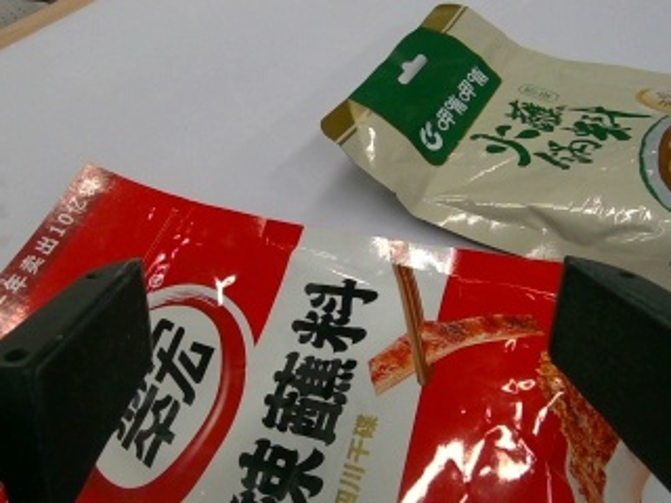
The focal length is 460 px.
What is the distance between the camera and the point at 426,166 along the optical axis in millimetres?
190

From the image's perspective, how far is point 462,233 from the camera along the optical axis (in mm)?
173

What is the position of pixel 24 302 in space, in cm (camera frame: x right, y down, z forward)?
(-11.4, 1.9, 15.8)

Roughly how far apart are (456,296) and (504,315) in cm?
1.5

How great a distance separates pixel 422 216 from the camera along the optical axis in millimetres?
177

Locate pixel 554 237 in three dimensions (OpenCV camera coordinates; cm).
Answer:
(7.6, -0.5, 16.4)

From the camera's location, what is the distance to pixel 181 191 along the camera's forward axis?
20.7cm

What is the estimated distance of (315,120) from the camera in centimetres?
22.6

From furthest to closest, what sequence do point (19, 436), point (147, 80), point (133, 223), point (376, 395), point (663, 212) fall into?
1. point (147, 80)
2. point (133, 223)
3. point (663, 212)
4. point (376, 395)
5. point (19, 436)

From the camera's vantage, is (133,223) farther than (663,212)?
Yes

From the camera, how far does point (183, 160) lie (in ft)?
0.718

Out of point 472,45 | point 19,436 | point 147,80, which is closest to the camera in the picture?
point 19,436

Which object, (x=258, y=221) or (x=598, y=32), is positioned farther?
(x=598, y=32)

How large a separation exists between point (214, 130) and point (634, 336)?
0.202m

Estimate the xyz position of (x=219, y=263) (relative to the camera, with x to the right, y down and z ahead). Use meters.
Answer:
(-0.046, 0.005, 0.175)

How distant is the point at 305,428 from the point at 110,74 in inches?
9.76

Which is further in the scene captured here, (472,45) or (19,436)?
(472,45)

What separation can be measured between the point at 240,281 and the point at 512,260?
0.096 meters

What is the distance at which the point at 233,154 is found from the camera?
21.8cm

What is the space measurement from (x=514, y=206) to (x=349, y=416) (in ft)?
0.317

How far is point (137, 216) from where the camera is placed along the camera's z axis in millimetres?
185

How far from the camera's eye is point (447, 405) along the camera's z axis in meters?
0.128

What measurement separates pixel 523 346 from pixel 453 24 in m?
0.169
